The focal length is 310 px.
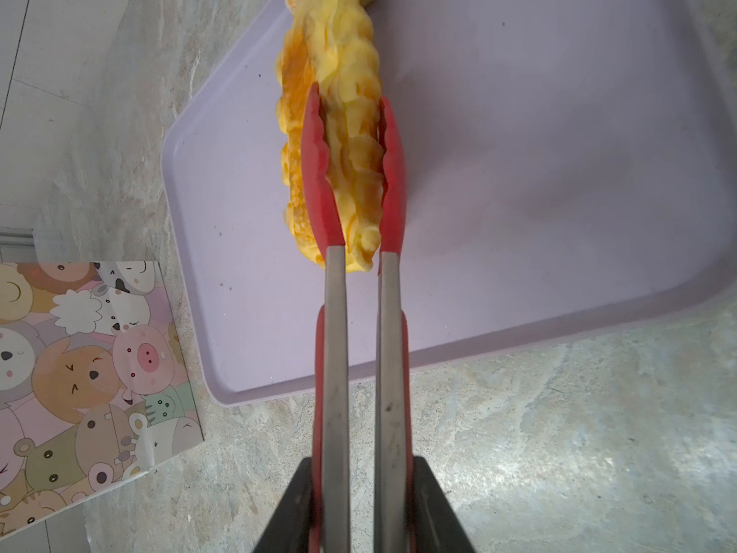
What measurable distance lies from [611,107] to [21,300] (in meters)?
0.44

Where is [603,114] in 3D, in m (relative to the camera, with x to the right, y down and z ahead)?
(0.105, -0.067, 0.146)

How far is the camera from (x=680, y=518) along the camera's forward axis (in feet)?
0.43

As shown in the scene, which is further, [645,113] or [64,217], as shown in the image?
[64,217]

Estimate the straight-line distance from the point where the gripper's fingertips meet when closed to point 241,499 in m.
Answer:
0.28

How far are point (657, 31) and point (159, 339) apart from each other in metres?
0.43

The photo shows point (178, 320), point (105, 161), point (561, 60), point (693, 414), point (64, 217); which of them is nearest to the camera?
point (693, 414)

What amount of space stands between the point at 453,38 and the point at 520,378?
17.9 cm

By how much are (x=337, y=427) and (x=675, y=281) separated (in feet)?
0.49

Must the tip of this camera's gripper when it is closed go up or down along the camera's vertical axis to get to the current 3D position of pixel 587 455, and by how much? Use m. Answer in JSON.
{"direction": "down", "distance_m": 0.026}

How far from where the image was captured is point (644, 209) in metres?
0.14

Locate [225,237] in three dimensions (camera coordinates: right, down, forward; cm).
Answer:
(-13.7, -3.4, 29.6)

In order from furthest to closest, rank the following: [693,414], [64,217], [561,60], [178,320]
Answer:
[64,217], [178,320], [561,60], [693,414]

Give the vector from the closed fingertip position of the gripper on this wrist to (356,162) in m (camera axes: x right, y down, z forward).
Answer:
(-0.003, -0.102, 0.045)

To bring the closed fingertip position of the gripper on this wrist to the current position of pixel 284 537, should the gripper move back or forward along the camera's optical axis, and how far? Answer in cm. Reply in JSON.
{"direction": "back", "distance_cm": 3.1}

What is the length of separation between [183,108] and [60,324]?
0.23 meters

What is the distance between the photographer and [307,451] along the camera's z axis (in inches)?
9.73

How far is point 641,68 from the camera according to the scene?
0.460ft

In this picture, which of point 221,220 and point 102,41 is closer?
point 221,220

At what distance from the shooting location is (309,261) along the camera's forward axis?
0.784 feet

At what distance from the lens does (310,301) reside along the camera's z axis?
239 millimetres

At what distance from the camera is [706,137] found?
0.13m

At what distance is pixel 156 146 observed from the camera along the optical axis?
0.37 m

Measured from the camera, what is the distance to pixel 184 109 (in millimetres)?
310

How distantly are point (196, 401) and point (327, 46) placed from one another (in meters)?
0.34

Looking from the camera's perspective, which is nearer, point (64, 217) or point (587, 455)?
point (587, 455)

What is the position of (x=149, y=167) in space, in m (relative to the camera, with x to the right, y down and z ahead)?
(-0.265, -0.122, 0.380)
